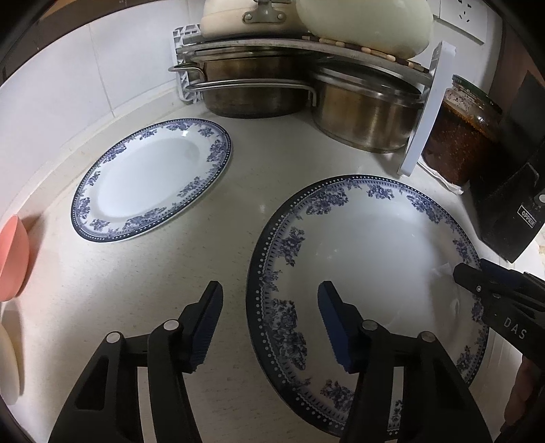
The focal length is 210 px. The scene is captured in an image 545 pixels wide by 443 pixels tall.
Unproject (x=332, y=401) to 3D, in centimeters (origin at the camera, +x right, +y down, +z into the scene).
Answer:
(3.4, 9.2, 8.2)

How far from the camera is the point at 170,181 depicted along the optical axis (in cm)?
19.6

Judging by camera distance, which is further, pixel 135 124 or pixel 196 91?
pixel 135 124

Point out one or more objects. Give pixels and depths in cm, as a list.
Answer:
- speckled white counter (238, 190): 18.6 cm

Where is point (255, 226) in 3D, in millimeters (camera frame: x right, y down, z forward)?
(-11, -4, 163)

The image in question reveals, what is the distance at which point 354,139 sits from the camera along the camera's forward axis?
222mm

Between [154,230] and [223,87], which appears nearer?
[154,230]

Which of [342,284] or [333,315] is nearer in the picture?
[333,315]

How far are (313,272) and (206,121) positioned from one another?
24.0 cm

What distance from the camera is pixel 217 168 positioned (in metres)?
0.19

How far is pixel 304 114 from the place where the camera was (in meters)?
0.28

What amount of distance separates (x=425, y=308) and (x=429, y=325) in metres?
0.01

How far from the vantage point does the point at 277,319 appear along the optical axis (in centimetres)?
11.2

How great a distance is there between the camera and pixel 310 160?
0.21 meters

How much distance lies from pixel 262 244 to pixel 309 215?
44 mm

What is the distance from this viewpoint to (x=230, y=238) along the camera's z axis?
15.7cm

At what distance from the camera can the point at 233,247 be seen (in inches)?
6.01

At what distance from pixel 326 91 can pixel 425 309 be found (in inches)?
9.43
